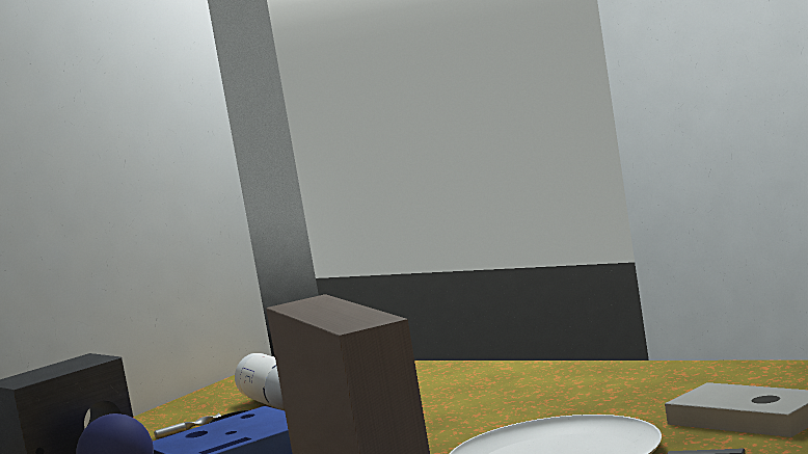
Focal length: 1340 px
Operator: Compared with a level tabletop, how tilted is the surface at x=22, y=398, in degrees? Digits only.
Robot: 90
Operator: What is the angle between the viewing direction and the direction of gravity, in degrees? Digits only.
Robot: 83
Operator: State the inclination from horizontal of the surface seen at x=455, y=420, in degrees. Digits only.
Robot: 0
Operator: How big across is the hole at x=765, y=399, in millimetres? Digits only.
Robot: 22
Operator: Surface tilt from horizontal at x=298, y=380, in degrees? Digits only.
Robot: 90
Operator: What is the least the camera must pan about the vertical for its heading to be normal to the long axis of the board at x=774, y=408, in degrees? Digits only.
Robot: 46
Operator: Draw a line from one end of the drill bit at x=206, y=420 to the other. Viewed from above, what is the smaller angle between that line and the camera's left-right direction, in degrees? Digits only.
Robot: 29
